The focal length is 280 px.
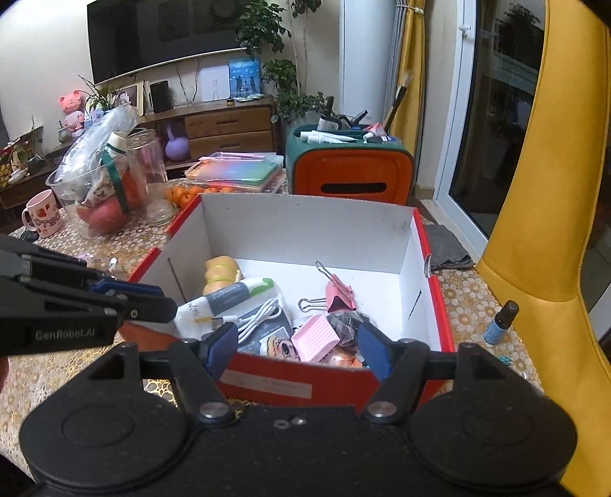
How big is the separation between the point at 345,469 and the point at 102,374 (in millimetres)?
71

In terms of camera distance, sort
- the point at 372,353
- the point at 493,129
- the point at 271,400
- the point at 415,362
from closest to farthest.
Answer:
the point at 415,362 → the point at 372,353 → the point at 271,400 → the point at 493,129

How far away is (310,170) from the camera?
0.382 m

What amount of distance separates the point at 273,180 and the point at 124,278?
0.352 m

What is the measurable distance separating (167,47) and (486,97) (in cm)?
190.7

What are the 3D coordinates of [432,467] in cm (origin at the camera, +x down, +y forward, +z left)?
(3.7, 3.7, -2.4)

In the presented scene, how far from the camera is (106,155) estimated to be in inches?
15.76

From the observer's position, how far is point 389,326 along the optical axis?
320 mm

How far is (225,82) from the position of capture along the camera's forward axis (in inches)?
61.72

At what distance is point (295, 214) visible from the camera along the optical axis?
0.350 metres

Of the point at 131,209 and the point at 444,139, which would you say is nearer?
the point at 131,209

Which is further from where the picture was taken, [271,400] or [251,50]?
[251,50]

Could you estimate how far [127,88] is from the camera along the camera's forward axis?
4.730ft

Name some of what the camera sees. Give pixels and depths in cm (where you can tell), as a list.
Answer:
- small dark dropper bottle (501, 321): 26.4 cm
- pink binder clip (339, 296): 30.8 cm
- pink mug (41, 213)
- green-and-orange organiser (349, 164): 38.3 cm
- pink notepad (314, 338): 27.7 cm

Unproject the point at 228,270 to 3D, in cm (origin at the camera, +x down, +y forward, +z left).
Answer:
(1.1, 33.0, 8.6)

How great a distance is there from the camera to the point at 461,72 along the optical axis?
0.981 metres

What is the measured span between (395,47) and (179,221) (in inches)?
55.82

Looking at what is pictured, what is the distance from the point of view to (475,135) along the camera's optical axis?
46.41 inches
